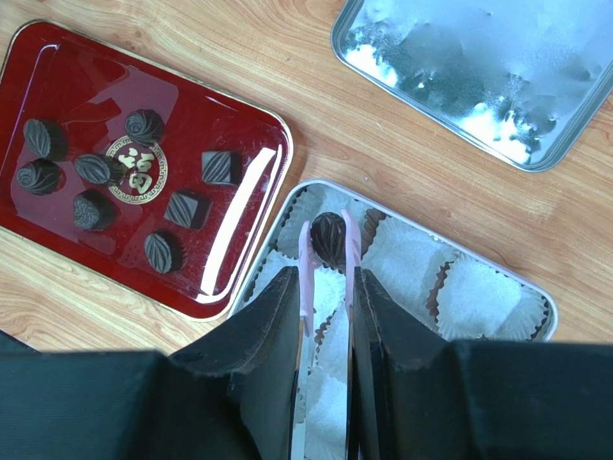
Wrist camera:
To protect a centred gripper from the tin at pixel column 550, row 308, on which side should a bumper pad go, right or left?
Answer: Right.
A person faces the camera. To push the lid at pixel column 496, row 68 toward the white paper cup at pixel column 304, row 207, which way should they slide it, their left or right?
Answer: Right.
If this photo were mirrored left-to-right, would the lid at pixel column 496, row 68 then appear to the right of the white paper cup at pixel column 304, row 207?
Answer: No.
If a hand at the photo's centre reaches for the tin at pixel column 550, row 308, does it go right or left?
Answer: Right.
